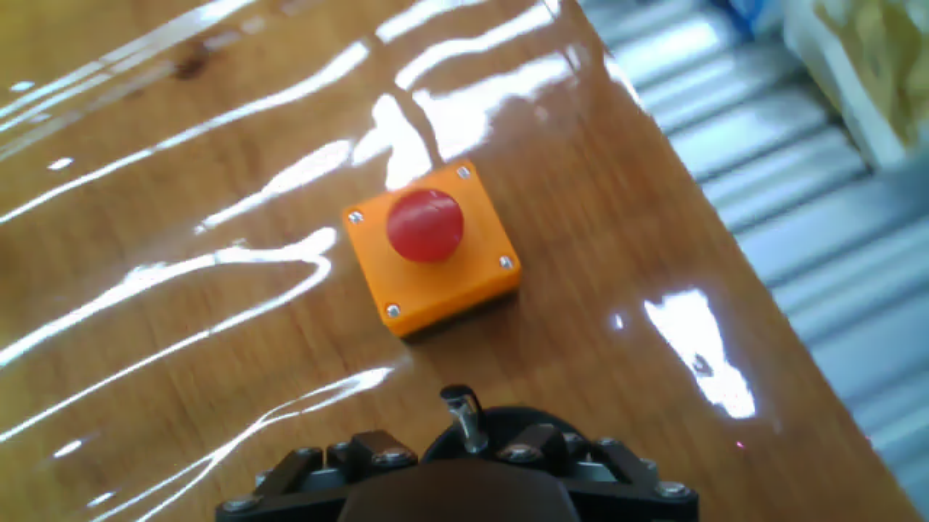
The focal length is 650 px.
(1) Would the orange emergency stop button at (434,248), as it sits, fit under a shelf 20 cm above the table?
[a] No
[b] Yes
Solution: b
